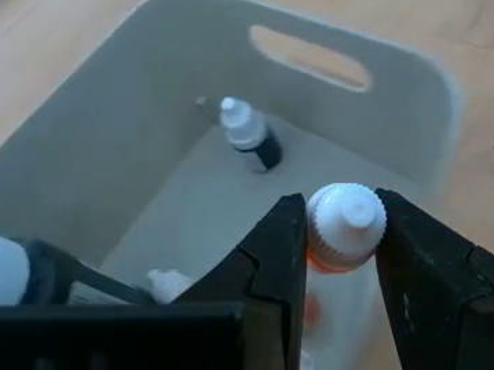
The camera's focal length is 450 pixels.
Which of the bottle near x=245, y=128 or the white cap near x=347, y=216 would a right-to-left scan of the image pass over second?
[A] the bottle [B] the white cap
A
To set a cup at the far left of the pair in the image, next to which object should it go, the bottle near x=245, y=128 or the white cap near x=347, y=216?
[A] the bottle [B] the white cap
A
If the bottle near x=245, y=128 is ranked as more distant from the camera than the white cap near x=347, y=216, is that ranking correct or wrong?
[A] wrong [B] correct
B
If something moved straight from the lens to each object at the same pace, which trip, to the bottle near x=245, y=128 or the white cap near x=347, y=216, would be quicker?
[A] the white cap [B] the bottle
A
